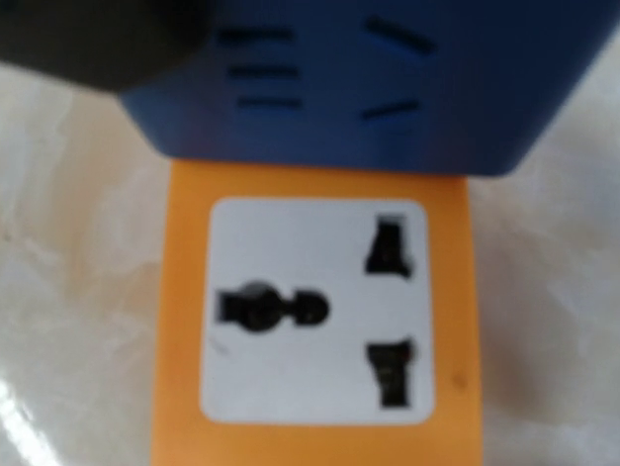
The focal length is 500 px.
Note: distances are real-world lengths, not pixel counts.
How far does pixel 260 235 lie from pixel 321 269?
0.034 feet

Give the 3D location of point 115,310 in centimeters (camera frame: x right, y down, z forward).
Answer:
(-4.5, 1.8, 11.2)

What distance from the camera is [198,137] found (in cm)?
6.8

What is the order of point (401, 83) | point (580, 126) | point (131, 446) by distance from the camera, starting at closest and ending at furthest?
point (401, 83), point (131, 446), point (580, 126)

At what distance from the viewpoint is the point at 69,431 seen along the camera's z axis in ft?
0.336

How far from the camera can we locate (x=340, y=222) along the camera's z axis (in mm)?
75

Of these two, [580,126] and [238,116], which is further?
[580,126]

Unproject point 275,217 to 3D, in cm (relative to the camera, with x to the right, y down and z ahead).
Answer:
(-0.5, -0.2, 7.5)

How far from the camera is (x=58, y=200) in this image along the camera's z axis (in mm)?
122

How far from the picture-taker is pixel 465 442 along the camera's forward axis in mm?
68

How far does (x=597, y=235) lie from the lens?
0.371 feet

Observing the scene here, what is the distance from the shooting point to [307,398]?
6.9cm

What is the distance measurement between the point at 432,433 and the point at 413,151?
4.0cm

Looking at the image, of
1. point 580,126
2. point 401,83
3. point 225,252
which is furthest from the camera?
point 580,126

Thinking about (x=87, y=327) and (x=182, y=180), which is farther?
(x=87, y=327)

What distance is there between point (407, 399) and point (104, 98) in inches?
4.43

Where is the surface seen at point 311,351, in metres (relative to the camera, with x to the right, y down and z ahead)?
(0.000, 0.017, 0.071)

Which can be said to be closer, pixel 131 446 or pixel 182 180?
pixel 182 180

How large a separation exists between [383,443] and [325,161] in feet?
0.135

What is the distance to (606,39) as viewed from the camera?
43mm

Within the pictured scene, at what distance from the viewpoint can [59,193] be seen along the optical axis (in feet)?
0.402

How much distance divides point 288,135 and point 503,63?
2.9cm
